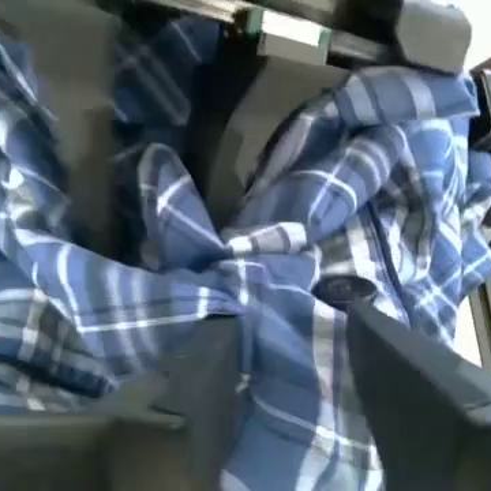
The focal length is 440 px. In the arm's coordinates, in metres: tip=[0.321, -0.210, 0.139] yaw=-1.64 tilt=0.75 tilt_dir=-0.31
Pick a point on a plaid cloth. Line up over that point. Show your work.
Plaid cloth: pixel (220, 259)
Spot straight below the gripper: (289, 327)
Gap right in the image ~ -0.018 m
Gap up in the image ~ 0.017 m
Image right, in the arm's axes = (cos(yaw), sin(yaw)) = (cos(-1.64), sin(-1.64)) = (-0.069, -0.998)
Image up, in the arm's axes = (-sin(yaw), cos(yaw)) = (0.998, -0.069)
Move = gap right * image right + gap up * image up = -0.018 * (-0.069, -0.998) + 0.017 * (0.998, -0.069) = (0.018, 0.017) m
Goal = tip + move = (0.321, -0.210) + (0.018, 0.017) = (0.339, -0.193) m
Length of the move = sqrt(0.018**2 + 0.017**2) = 0.025 m
Lined up to begin with (within 0.02 m)? 0.025 >= 0.02, so no
